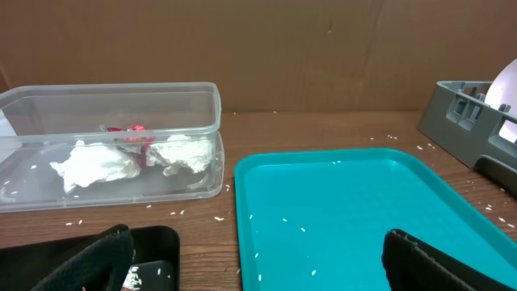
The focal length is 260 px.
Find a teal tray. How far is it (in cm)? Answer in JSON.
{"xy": [349, 194], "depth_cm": 37.0}
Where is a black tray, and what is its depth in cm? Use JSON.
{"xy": [157, 238], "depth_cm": 25.7}
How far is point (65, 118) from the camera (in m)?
0.44
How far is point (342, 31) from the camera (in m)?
0.55
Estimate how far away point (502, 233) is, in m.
0.30
